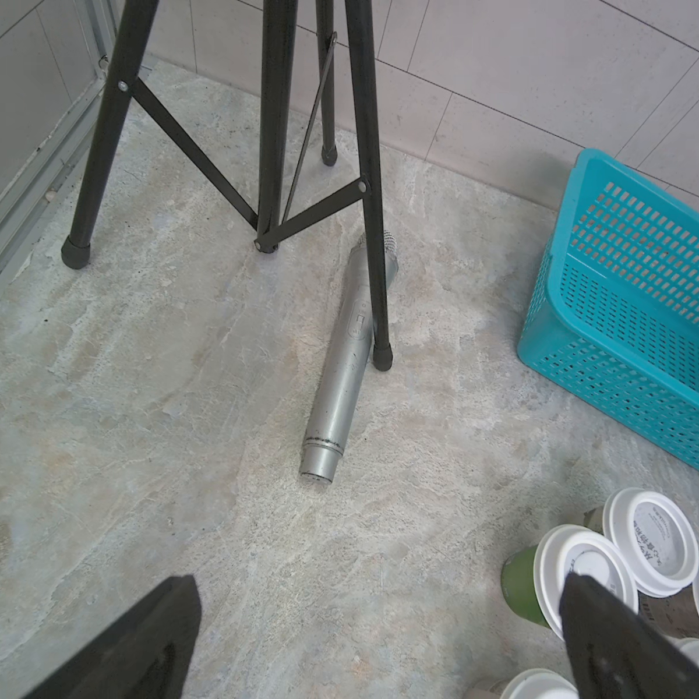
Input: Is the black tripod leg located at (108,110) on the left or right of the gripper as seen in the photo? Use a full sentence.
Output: Relative to the end effector, the black tripod leg located at (108,110) falls on the left.
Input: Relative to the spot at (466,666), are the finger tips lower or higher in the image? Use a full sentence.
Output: The finger tips are higher in the image.
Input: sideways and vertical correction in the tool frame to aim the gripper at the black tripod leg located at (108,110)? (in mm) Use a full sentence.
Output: It's 164 millimeters to the left and 109 millimeters up in the gripper's frame.
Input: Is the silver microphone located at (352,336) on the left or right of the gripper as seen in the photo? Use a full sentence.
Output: Relative to the end effector, the silver microphone located at (352,336) falls on the left.
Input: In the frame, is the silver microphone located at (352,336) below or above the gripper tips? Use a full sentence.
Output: The silver microphone located at (352,336) appears above the gripper tips in the frame.
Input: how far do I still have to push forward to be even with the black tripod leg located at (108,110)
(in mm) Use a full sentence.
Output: For the fingertips to be even with the black tripod leg located at (108,110), the arm must advance 210 millimeters.
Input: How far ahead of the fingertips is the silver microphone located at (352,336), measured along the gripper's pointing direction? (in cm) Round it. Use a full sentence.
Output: Moving straight along its axis, the tool tip reaches the level of the silver microphone located at (352,336) after 24 centimeters.
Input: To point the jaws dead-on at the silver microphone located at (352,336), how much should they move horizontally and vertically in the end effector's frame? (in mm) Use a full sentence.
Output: It's 26 millimeters to the left and 42 millimeters down in the gripper's frame.
